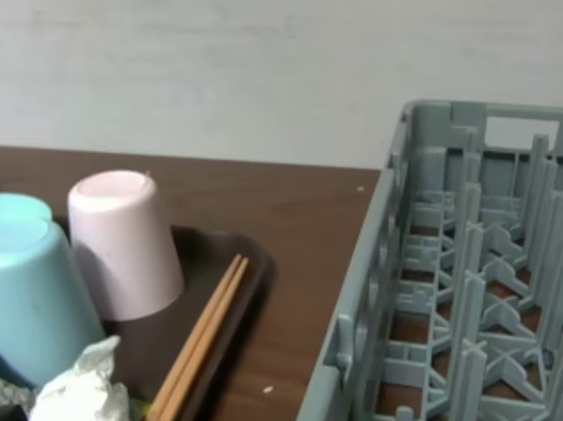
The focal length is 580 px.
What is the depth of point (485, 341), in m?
0.344
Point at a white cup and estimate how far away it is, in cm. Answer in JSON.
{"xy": [128, 263], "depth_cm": 36.6}
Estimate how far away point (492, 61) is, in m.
0.550
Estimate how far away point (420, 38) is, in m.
0.551
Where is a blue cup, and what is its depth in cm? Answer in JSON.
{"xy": [25, 301], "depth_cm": 30.5}
